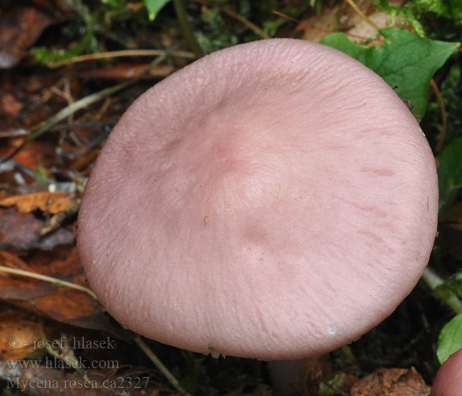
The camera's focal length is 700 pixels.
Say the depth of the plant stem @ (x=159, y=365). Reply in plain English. About 4 inches.
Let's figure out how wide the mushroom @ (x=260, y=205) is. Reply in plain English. 2 inches
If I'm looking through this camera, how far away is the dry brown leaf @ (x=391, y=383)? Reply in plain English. I'd estimate 4 inches.
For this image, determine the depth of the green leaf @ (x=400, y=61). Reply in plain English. The depth is 4 inches.
